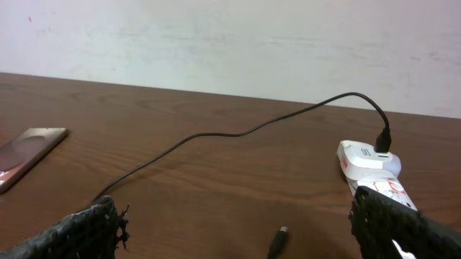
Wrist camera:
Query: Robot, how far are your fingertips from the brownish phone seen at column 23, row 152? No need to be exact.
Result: Around 44 cm, I'd say.
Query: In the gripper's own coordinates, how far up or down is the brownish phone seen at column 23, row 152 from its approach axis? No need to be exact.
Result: The gripper should go 12 cm down.
